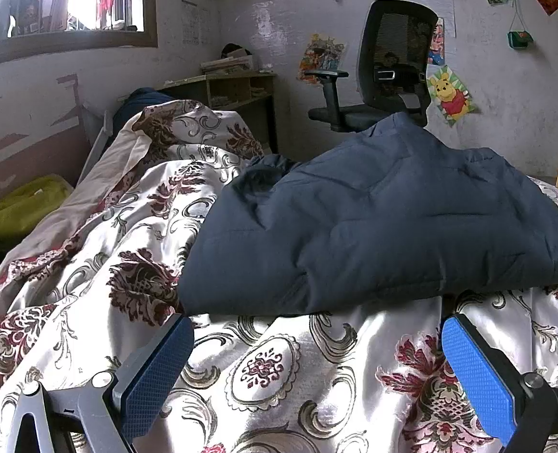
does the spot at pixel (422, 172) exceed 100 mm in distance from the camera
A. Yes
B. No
A.
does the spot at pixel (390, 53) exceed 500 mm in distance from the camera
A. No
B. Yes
B.
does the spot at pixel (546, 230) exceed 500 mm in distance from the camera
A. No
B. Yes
A.
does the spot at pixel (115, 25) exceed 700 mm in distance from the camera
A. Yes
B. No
A.
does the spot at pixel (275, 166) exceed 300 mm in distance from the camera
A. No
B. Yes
B.
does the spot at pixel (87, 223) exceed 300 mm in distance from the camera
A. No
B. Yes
B.
